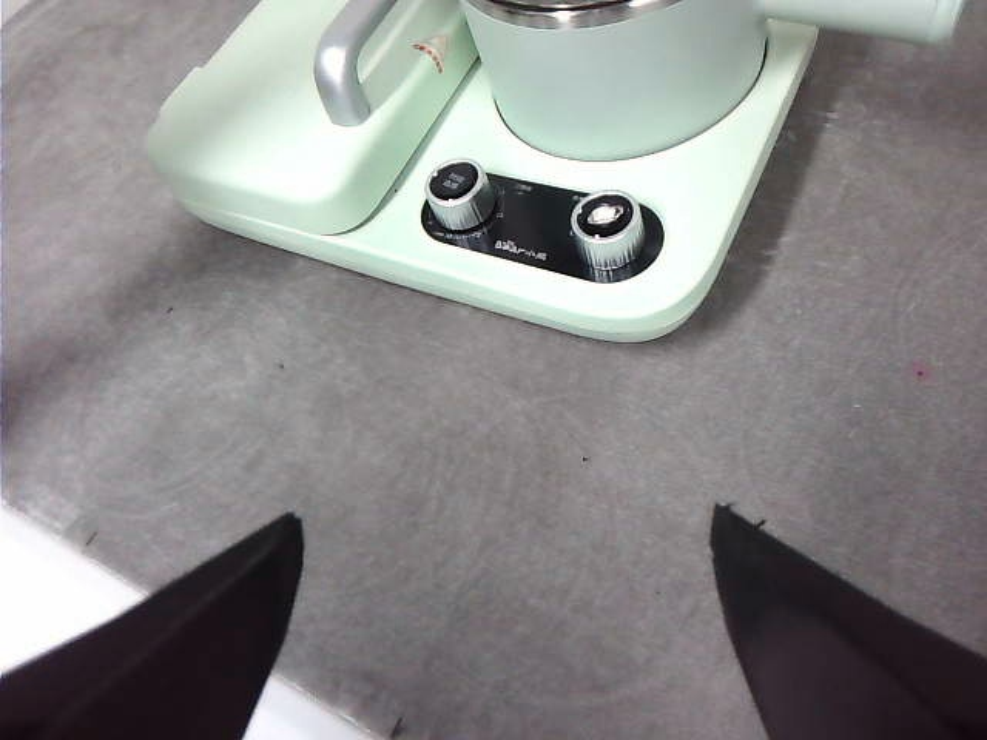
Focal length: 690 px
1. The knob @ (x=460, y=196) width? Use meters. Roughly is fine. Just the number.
0.03
